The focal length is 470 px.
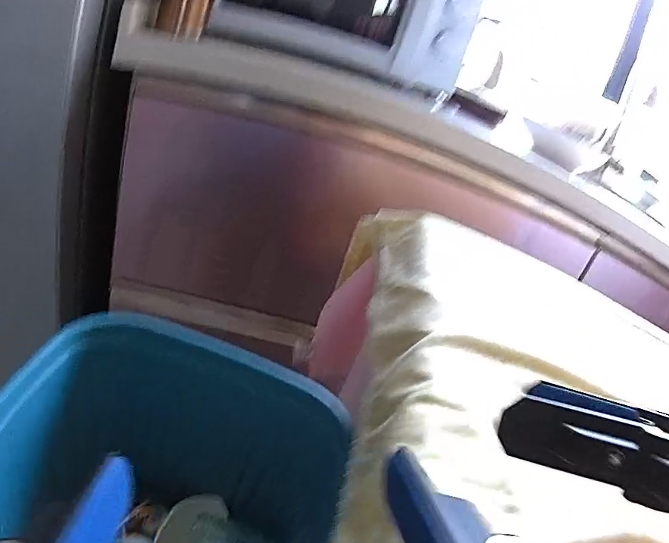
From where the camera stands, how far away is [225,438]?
28.5 centimetres

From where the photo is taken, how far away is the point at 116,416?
27.5cm

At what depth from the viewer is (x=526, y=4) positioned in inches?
42.43

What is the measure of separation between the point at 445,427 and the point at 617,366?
0.782 feet

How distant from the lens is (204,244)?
0.632 metres

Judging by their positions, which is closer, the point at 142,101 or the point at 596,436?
the point at 596,436

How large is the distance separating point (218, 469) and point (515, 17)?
4.319ft

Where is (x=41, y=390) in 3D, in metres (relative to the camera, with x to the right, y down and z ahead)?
(-0.159, 0.062, 0.213)

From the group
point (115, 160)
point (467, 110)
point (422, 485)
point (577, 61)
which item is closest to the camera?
point (422, 485)

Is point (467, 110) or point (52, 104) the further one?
point (467, 110)

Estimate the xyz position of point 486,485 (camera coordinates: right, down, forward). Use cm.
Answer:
(7.0, 9.0, 18.1)

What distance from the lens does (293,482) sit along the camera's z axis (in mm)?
282

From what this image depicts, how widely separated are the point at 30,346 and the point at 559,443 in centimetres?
69.4

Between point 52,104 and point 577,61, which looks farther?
point 577,61

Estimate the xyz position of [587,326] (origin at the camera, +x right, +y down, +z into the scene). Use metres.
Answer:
(0.236, 0.042, 0.385)

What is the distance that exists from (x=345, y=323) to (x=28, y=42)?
458 millimetres

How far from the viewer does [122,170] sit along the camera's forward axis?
0.567 m

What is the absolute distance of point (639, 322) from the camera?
0.447 meters

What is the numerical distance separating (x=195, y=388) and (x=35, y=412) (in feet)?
0.332

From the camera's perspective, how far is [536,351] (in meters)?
0.298

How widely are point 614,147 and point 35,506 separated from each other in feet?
4.636

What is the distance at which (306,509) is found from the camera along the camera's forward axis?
10.62 inches

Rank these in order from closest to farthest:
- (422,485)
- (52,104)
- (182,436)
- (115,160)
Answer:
(422,485), (182,436), (52,104), (115,160)
